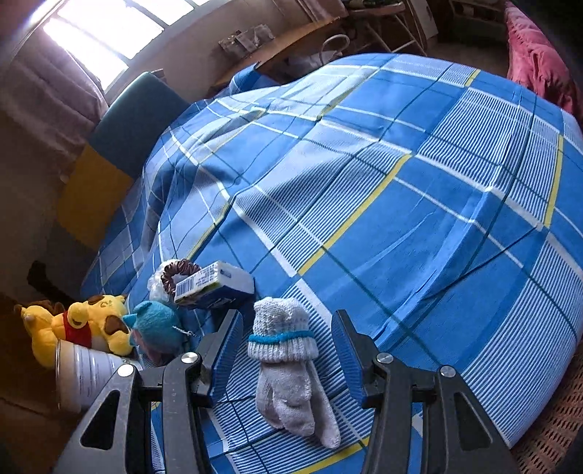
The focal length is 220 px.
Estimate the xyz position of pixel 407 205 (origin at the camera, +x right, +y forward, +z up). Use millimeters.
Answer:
(104, 170, 43)

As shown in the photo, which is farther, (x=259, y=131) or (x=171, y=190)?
(x=171, y=190)

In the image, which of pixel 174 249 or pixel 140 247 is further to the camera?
pixel 140 247

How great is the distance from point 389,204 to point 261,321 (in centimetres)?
14.5

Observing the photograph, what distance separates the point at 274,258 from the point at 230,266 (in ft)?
0.154

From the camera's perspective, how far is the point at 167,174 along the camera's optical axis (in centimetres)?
43.5

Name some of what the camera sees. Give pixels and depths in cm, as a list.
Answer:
- blue checked bedspread (401, 183): 18.0 cm

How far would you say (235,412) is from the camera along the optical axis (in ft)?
0.592

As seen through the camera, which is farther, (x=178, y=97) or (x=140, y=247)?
(x=178, y=97)

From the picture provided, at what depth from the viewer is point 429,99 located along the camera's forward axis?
189 mm

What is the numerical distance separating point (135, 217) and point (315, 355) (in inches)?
28.18

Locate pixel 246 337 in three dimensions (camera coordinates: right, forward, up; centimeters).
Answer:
(-4.0, 21.2, -8.3)

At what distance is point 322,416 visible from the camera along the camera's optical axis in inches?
5.02

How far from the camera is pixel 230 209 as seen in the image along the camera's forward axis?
0.295m

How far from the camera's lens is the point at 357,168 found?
0.692 feet

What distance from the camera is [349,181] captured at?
0.212 metres

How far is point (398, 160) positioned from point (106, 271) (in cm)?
79.5

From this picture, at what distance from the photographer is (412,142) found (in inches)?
7.34
